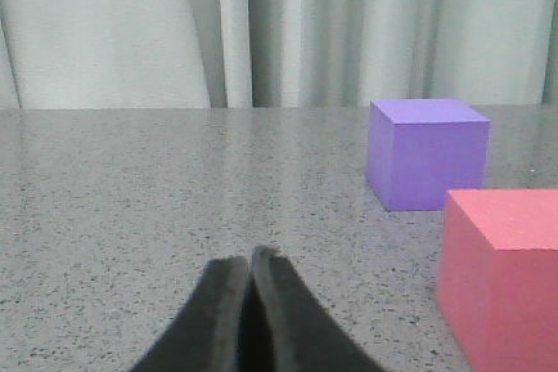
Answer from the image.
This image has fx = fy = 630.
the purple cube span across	3.1 inches
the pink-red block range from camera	9.4 inches
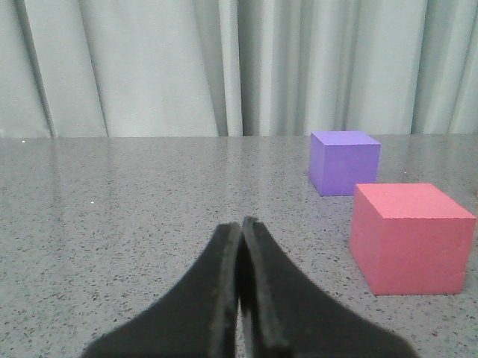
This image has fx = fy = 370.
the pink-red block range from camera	9.4 inches
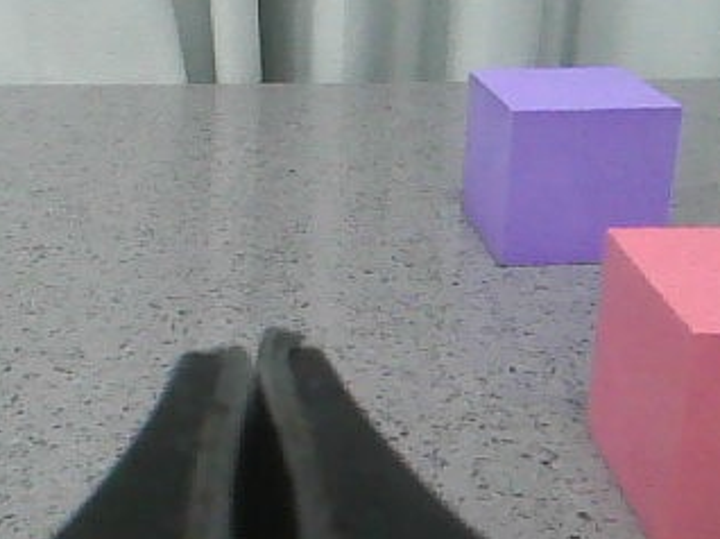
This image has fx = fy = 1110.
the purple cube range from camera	15.5 inches
